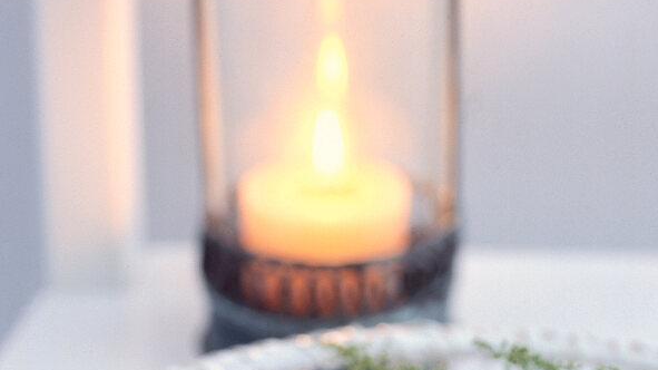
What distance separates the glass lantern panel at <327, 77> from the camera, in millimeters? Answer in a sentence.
From the lens, the glass lantern panel at <327, 77> is about 895 mm away.
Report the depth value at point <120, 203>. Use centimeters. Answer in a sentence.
Point <120, 203> appears at a camera distance of 96.9 cm.
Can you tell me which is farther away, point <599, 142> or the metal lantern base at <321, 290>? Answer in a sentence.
Of the two, point <599, 142> and the metal lantern base at <321, 290>, the farther is point <599, 142>.
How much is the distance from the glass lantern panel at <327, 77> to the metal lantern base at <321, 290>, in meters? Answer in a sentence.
distance from the glass lantern panel at <327, 77> to the metal lantern base at <321, 290> is roughly 0.094 m
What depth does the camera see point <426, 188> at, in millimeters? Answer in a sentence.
The z-distance from the camera to point <426, 188> is 955 mm.
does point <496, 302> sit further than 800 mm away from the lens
Yes
